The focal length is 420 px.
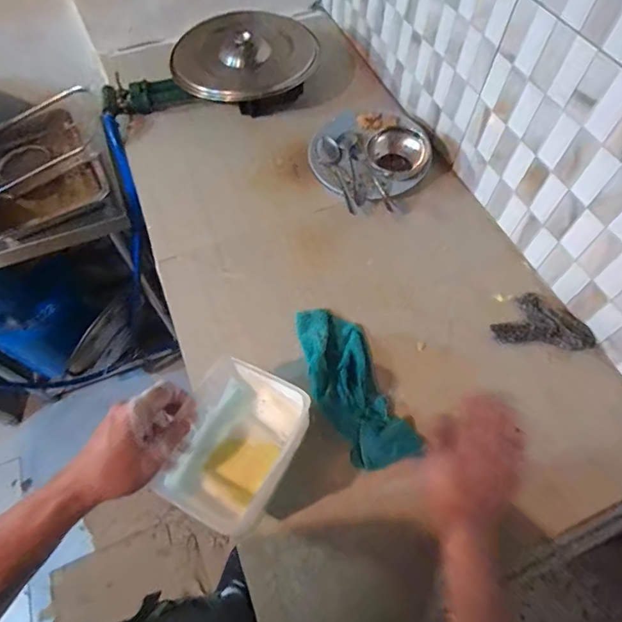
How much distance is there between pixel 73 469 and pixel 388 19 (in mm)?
950

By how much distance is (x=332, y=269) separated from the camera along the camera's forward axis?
0.735m

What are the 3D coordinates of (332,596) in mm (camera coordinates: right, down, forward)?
(26, 340, 500)

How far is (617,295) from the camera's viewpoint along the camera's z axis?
1.901 ft

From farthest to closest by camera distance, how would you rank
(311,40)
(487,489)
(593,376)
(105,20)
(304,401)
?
(105,20) → (311,40) → (593,376) → (487,489) → (304,401)

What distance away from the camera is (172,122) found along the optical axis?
877mm

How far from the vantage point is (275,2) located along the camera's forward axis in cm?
112.1

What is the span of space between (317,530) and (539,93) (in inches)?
26.07

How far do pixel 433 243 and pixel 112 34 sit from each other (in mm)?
927

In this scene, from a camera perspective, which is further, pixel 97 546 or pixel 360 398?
pixel 97 546

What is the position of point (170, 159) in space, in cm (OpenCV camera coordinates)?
(-27.5, -29.7, 82.5)

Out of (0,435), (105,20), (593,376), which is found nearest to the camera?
(593,376)

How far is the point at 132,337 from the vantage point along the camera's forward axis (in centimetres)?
129.6

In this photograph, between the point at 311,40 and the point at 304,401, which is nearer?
the point at 304,401

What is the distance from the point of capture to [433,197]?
2.585 feet

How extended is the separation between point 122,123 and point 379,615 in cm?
97.5

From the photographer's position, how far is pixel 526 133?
632 millimetres

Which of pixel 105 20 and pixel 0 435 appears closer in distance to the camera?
pixel 105 20

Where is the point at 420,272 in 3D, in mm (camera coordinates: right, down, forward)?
(187, -66, 718)

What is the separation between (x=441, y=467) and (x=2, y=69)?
1326mm

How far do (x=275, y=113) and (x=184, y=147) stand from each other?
204 mm

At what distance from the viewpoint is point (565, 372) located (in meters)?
0.625

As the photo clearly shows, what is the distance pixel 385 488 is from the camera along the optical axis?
540 mm
